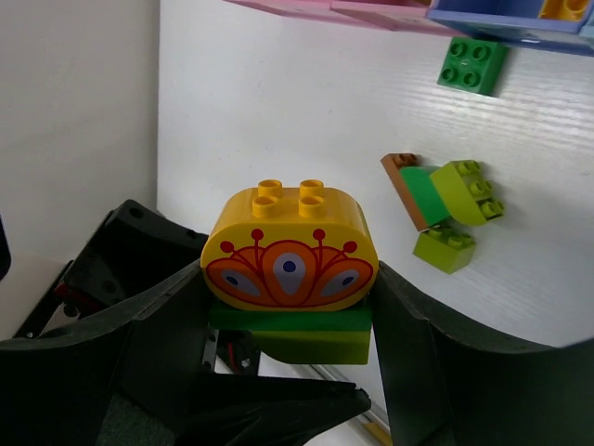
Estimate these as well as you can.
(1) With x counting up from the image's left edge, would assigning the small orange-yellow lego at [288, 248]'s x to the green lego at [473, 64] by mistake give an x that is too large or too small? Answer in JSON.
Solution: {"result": "too small"}
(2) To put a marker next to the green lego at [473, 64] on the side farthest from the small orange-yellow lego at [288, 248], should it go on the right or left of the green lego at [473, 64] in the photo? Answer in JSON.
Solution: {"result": "right"}
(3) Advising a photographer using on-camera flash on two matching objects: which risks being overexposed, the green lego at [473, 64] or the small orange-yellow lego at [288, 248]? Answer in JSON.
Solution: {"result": "the small orange-yellow lego"}
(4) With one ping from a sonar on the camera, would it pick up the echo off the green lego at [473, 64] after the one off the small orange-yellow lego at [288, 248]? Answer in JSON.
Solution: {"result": "yes"}
